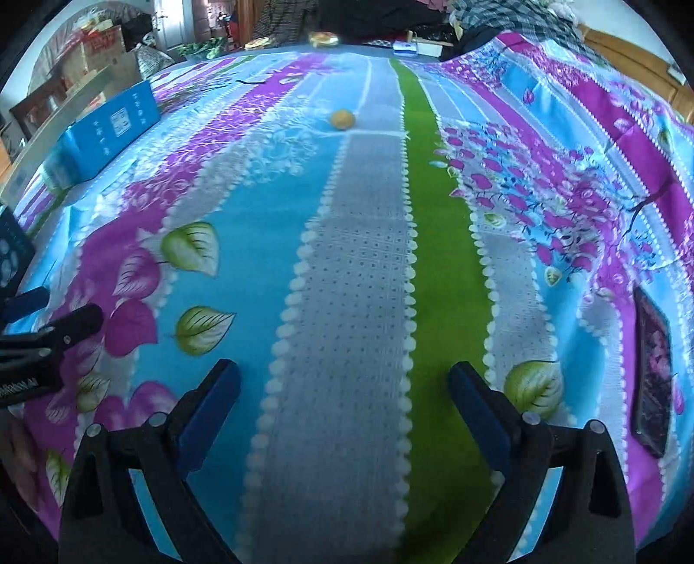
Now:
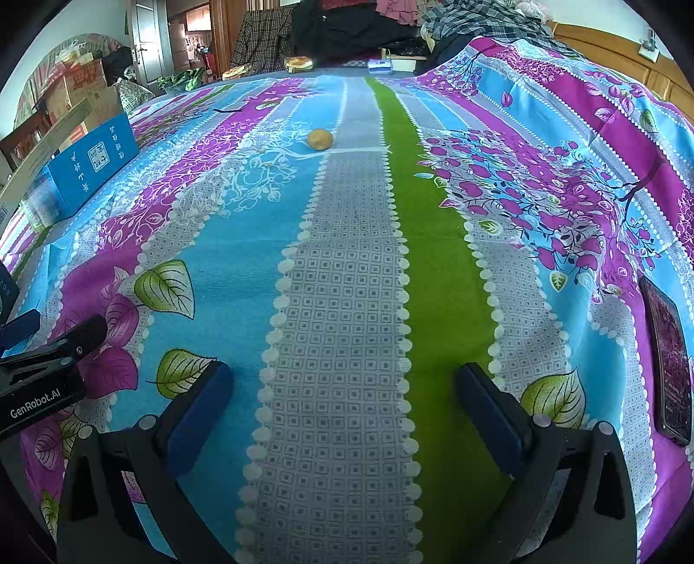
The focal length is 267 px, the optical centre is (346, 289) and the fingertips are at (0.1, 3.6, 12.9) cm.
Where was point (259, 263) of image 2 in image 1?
[280, 233]
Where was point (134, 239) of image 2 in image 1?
[158, 203]
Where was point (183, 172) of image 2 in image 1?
[207, 141]
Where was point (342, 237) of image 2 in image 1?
[358, 215]
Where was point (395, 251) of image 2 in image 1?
[405, 234]
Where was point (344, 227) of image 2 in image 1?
[360, 206]
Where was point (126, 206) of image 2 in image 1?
[149, 171]
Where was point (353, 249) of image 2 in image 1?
[368, 228]
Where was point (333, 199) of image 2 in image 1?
[352, 179]
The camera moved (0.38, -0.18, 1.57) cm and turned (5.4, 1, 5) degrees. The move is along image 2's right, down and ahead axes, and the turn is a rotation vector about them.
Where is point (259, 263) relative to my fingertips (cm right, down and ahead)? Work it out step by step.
Match in image 1: (280, 233)
Lens distortion: too large to triangulate
Depth by eye ≈ 14.0 cm
Right of the camera ≈ -4.8 cm
Down from the camera ≈ -1.4 cm
Offset = (right, down, depth) - fingertips = (-4.8, -1.4, 14.0) - (0.1, 3.6, 12.9) = (-4.9, -5.0, 1.1) cm
Between the fingers? no
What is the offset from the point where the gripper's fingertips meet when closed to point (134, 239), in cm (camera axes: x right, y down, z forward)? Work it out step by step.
Match in image 1: (158, 203)
Lens distortion: too large to triangulate
Depth by eye ≈ 15.2 cm
Right of the camera ≈ -16.1 cm
Down from the camera ≈ -3.8 cm
Offset = (right, down, depth) - fingertips = (-16.1, -3.8, 15.2) - (0.1, 3.6, 12.9) = (-16.2, -7.4, 2.3) cm
Between the fingers? no
